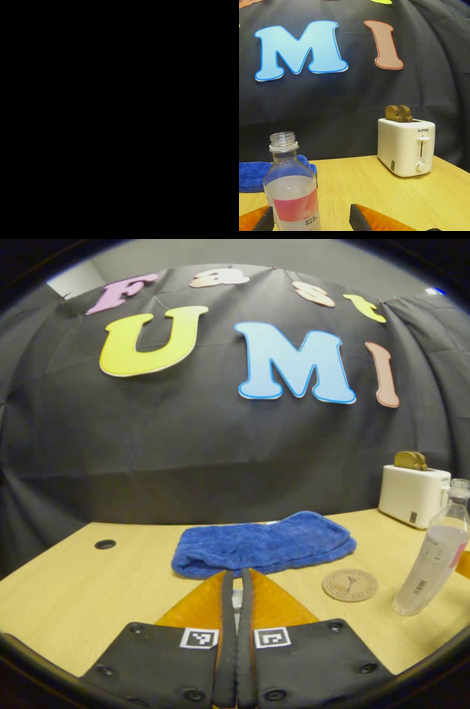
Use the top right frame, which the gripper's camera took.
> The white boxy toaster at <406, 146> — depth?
About 34.9 centimetres
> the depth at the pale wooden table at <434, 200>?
About 24.0 centimetres
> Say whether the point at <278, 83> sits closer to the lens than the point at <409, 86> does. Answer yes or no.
Yes
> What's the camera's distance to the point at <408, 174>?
About 35.2 centimetres
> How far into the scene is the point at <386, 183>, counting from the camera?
About 34.2 centimetres
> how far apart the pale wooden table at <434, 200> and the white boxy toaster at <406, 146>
About 15.8 centimetres
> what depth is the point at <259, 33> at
About 49.3 centimetres
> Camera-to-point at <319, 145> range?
About 54.3 centimetres
